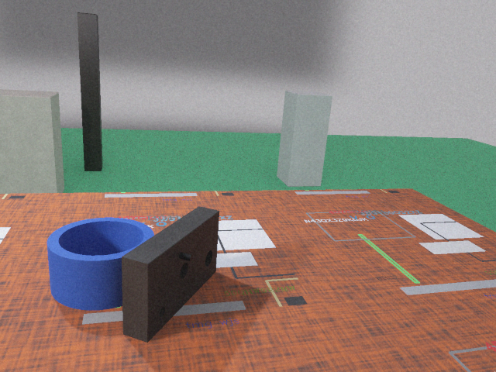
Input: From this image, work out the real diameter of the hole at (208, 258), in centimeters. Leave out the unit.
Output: 1.6
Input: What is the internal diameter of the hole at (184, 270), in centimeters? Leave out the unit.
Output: 1.4
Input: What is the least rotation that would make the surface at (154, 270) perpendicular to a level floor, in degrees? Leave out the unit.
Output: 0
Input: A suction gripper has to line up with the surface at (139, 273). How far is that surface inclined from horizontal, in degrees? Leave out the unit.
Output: 90
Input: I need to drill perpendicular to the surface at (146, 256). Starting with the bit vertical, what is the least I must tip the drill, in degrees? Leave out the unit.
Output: 0
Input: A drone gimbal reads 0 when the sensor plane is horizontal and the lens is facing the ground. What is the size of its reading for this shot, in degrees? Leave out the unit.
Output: 72
